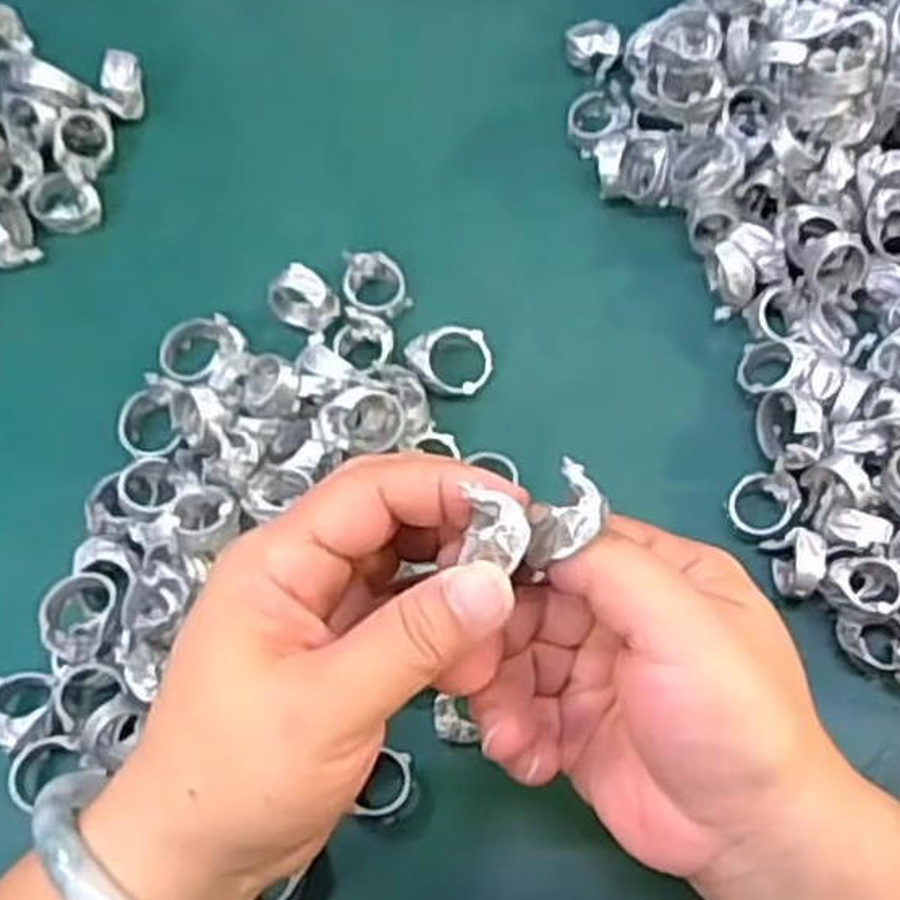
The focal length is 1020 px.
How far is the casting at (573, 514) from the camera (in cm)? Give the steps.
Edge pixels: (591, 478), (530, 575)
True span ≈ 3.0 cm
Apparent span = √((591 − 530)² + (575 − 478)²) = 115 px
Distance from the camera = focal length × true span / apparent span = 1020 × 3.0 / 115 = 26.6 cm
